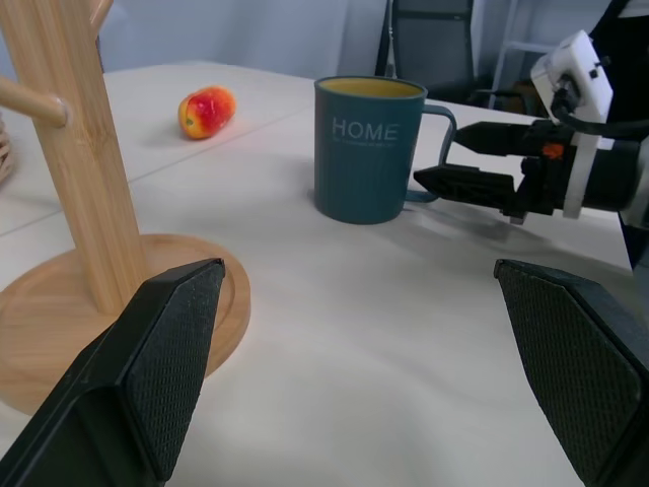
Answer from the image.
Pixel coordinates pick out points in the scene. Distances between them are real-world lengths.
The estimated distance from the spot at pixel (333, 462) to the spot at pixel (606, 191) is 22.7 cm.
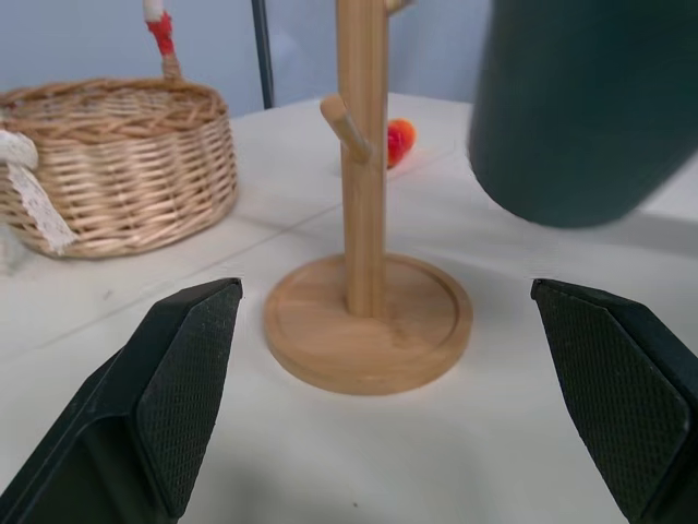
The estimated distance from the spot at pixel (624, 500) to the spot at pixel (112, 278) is 32.8 cm.
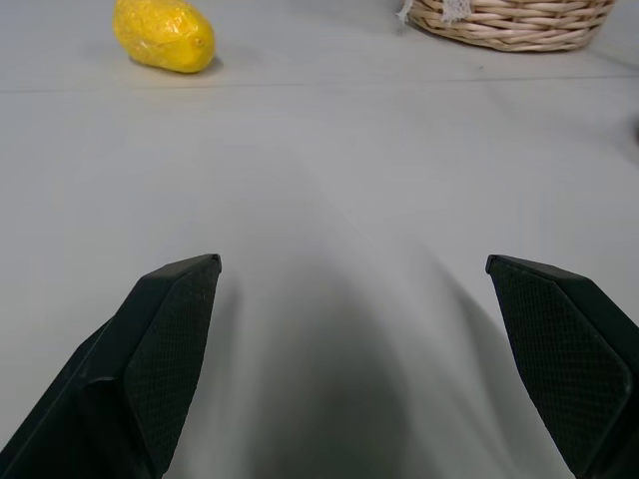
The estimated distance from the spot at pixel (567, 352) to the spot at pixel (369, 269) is 7.9 cm.
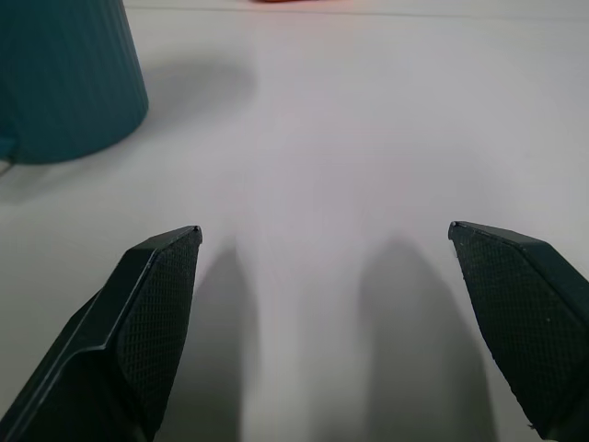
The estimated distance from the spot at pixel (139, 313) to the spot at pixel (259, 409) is 4.3 cm.
